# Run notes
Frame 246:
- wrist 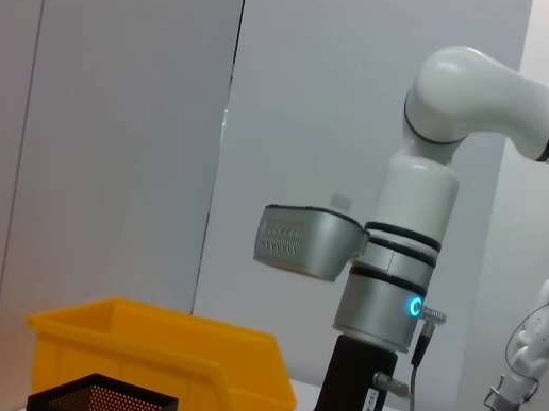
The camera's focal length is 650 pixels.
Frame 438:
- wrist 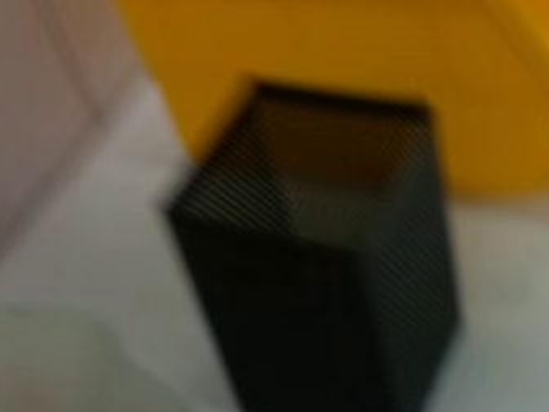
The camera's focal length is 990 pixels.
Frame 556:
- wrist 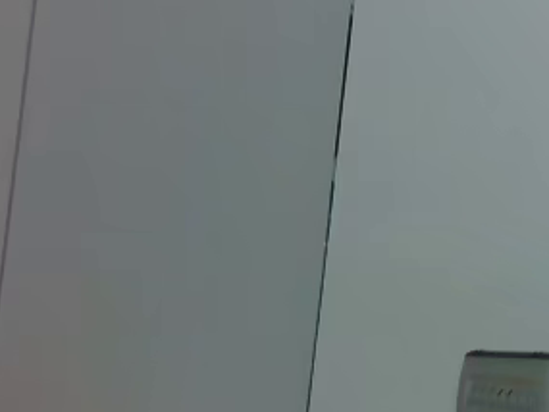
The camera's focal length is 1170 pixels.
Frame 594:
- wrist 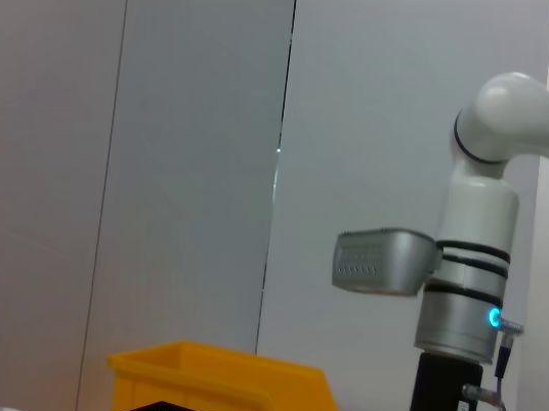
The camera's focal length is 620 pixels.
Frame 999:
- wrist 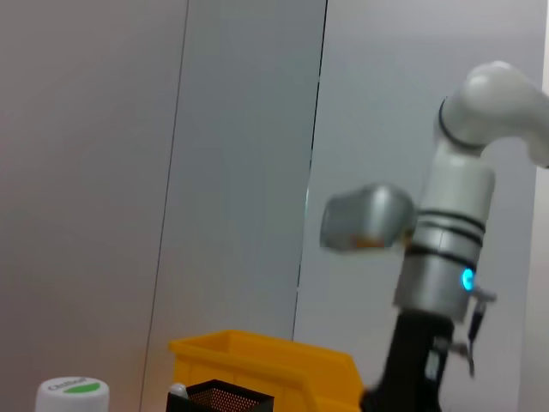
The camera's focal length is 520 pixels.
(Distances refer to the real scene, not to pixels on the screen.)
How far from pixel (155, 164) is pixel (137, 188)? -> Roughly 43 millimetres
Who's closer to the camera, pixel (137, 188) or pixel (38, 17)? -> Pixel (38, 17)
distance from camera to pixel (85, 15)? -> Roughly 557 millimetres
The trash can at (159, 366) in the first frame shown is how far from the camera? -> Roughly 520 millimetres
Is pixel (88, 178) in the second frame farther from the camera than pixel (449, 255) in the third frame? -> No
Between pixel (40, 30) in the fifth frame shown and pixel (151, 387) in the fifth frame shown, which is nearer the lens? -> Pixel (40, 30) in the fifth frame shown
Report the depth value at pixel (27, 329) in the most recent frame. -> Roughly 528 millimetres
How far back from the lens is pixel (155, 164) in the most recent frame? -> Roughly 663 millimetres
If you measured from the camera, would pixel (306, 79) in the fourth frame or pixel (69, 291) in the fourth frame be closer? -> Pixel (69, 291) in the fourth frame
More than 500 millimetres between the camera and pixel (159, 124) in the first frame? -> Yes
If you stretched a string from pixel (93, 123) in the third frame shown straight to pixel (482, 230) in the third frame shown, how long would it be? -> Roughly 379 millimetres
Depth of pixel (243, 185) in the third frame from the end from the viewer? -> Roughly 923 millimetres
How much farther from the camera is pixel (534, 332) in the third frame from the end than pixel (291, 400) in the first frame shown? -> 339 millimetres
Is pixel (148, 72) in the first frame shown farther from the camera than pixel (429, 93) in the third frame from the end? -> No
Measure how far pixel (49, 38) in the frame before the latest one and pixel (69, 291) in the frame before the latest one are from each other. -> Roughly 255 millimetres
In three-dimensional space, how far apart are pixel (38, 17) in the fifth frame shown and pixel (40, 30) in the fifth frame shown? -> Roughly 12 millimetres
